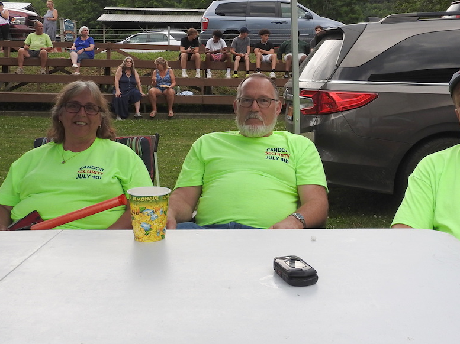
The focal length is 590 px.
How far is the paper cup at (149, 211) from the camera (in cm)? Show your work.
Edges: (149, 186), (149, 242)
Real size parallel to the image plane ≈ 17.3 cm
Size in pixels = 242 - 186 = 56 px
Distance = focal length * real size / size in pixels = 590 * 17.3 / 56 = 182.3 cm
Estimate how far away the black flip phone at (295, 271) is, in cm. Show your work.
Edges: (276, 257), (312, 284)
Real size parallel to the image plane ≈ 11.4 cm
Size in pixels = sqrt((312 - 276)^2 + (284 - 257)^2) = 45 px
Distance = focal length * real size / size in pixels = 590 * 11.4 / 45 = 149.5 cm
